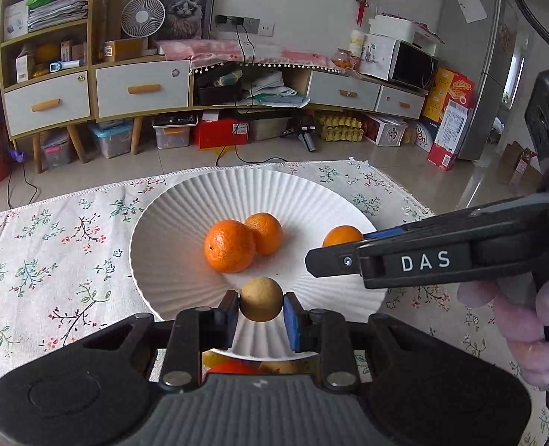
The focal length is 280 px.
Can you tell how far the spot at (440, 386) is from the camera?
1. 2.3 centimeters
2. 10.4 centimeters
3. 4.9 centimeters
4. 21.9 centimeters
3
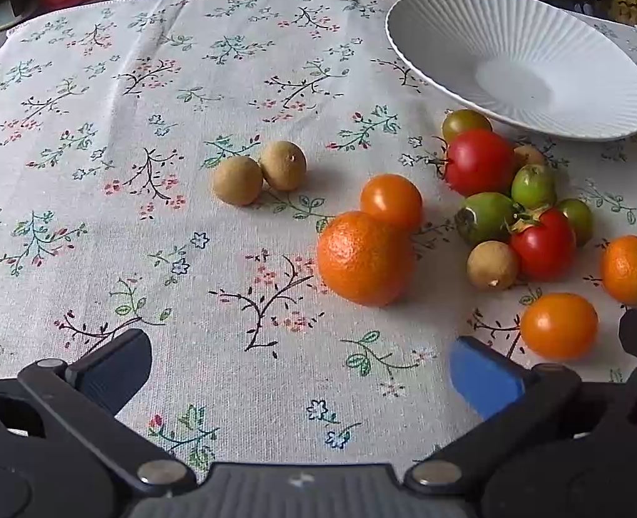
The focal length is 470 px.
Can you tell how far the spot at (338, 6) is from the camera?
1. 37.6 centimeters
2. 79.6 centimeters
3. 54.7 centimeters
1
